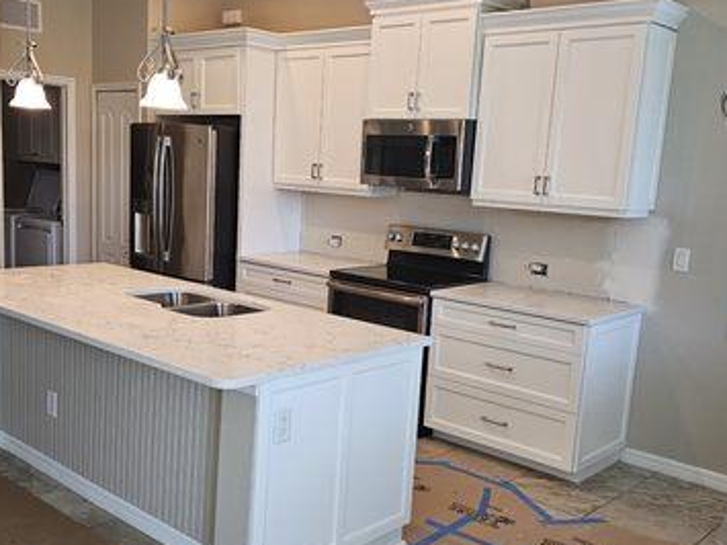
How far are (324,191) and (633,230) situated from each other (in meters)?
1.96

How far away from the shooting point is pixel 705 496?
3936mm

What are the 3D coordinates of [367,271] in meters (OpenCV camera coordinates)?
(0.02, 0.00, 4.80)

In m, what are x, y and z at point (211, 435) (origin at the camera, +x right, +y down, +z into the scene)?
(-0.55, 0.59, 2.79)

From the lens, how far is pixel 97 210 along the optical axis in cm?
632

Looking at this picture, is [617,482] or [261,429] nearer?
[261,429]

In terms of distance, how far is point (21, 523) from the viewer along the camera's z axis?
3124 mm

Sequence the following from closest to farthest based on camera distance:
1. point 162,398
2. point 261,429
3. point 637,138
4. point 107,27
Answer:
point 261,429 < point 162,398 < point 637,138 < point 107,27

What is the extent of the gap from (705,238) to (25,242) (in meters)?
5.41

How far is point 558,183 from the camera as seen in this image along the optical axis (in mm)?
4120

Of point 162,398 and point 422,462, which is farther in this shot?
point 422,462

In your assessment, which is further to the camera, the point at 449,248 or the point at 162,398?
the point at 449,248

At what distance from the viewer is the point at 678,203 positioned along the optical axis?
4.09 metres

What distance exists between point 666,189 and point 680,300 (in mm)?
564

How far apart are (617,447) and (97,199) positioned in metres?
4.34

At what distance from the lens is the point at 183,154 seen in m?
5.21

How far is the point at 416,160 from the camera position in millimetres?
4542

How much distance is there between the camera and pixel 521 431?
4.08 metres

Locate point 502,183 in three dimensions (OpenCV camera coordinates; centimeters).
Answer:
(74, -48, 432)

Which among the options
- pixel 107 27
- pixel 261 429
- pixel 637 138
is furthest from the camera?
pixel 107 27

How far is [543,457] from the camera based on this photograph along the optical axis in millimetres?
3995

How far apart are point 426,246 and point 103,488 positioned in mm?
2445

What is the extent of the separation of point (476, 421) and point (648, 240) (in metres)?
1.29
